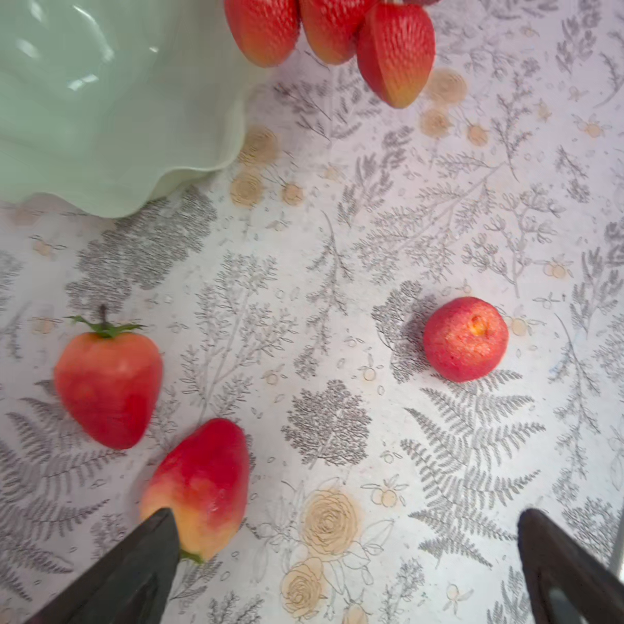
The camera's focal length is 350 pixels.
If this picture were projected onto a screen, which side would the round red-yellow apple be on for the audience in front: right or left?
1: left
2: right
2
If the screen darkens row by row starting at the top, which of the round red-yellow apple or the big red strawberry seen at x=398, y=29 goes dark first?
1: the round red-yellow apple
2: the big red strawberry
2
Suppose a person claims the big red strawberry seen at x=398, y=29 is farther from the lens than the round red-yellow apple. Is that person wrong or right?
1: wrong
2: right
1
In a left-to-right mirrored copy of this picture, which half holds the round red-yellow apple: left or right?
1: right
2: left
2
